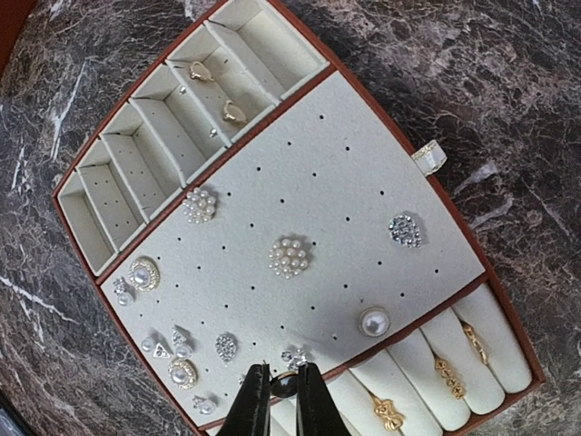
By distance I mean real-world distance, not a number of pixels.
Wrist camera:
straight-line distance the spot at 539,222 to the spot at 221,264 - 14 centimetres
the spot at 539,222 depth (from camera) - 10 centimetres
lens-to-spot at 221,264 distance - 12 centimetres
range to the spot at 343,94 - 10 centimetres
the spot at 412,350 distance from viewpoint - 10 centimetres
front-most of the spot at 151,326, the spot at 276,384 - the spot at 276,384
